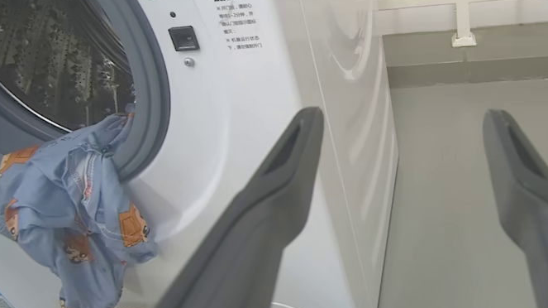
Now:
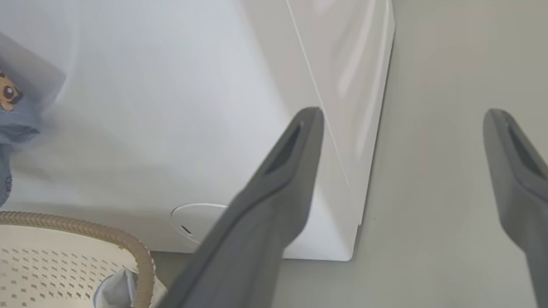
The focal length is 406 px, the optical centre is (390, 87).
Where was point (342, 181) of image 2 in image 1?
[362, 287]
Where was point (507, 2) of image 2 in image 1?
hidden
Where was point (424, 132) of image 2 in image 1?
[424, 246]
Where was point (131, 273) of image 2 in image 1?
out of view
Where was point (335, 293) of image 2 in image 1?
out of view
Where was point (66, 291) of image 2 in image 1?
out of view
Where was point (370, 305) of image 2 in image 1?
out of view
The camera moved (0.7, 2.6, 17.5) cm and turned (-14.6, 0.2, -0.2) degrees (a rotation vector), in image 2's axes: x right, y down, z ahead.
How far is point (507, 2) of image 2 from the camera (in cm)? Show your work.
Match in image 1: hidden, so can't triangulate
Depth ~ 77.9 cm
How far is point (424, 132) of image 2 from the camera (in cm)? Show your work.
Match in image 1: (424, 246)
Lens distortion: small
With the camera's turn undone = (424, 246) rotated by (14.6, -0.2, 0.2) degrees = (420, 135)
Disparity in x = 420 - 424 = -4 px, too small to triangulate
Depth ~ 56.4 cm
